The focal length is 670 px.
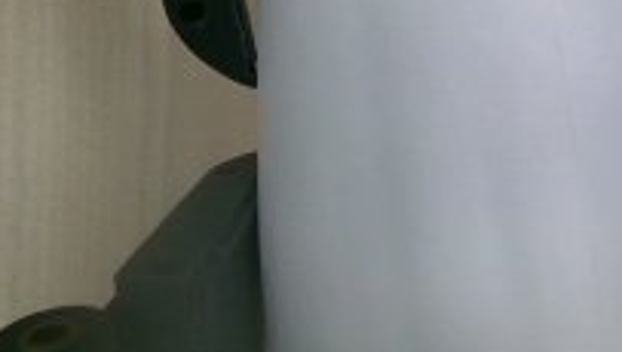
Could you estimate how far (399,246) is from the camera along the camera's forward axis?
5.7 centimetres

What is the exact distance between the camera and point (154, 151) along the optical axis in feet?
0.516

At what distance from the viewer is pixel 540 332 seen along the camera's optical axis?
0.171ft

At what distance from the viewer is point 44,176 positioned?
6.20 inches

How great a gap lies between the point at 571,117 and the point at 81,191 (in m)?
0.124

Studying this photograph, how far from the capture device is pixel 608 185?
54 mm

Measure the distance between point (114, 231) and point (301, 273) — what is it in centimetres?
10.0

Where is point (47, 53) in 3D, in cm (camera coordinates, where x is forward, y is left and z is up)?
(16.4, 5.8, 2.8)

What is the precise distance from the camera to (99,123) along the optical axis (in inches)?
6.28

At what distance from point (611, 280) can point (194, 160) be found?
11.6cm

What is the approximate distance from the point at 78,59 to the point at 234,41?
0.091 metres

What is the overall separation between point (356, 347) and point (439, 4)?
0.101 feet

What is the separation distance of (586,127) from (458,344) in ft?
0.071

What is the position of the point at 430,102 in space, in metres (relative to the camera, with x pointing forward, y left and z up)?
(0.057, -0.011, 0.006)

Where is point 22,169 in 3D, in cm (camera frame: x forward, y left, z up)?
(15.8, 6.1, 0.2)

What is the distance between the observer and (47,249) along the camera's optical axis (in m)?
0.154

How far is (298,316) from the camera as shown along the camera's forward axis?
0.206 ft

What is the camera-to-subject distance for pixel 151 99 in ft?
0.525
